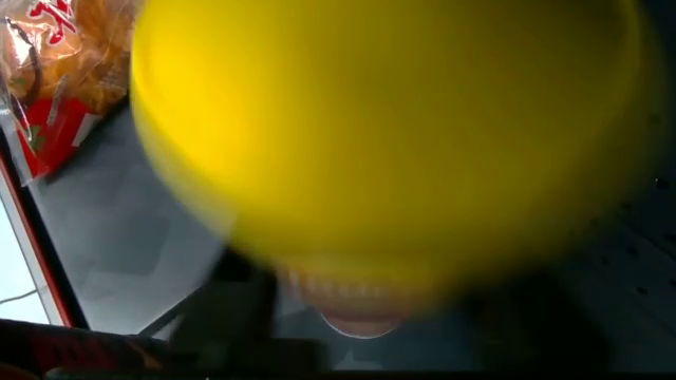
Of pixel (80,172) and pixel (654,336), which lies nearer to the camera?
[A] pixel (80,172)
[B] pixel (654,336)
B
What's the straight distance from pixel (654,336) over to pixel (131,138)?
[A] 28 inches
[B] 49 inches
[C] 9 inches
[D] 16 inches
D
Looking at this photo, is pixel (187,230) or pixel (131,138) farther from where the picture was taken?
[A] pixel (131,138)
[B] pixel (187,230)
A
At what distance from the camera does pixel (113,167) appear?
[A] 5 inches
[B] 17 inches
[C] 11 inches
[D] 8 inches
C
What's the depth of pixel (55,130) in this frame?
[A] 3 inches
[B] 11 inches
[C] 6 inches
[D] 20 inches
B
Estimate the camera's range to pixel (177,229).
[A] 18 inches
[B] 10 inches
B
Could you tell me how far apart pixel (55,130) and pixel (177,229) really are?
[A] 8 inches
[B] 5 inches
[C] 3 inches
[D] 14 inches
B
